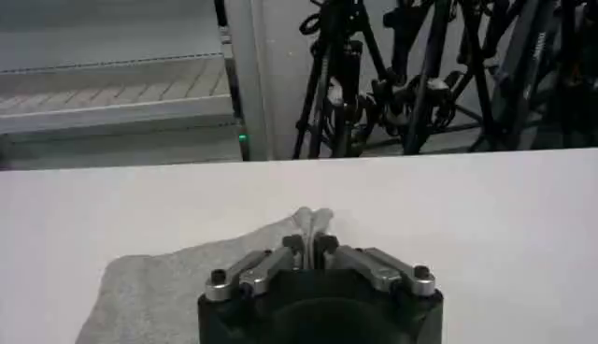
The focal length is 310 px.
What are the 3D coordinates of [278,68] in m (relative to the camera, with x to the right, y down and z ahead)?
(-0.085, -0.389, 1.103)

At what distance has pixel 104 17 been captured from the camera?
90.6cm

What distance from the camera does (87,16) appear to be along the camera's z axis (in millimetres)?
902

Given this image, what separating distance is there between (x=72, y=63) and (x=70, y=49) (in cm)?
4.1

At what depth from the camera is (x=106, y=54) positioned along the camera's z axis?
37.49 inches

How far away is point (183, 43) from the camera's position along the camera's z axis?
95.6cm

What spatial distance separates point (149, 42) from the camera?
0.949 meters

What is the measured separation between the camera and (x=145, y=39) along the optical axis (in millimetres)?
939

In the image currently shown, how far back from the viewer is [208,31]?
93.8 cm

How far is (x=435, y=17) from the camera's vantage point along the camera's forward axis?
743mm

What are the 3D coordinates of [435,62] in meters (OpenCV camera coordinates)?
(0.341, -0.296, 0.788)

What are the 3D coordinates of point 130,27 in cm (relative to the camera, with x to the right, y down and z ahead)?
(-52.0, -45.3, 92.5)

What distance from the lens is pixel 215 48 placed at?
957 millimetres
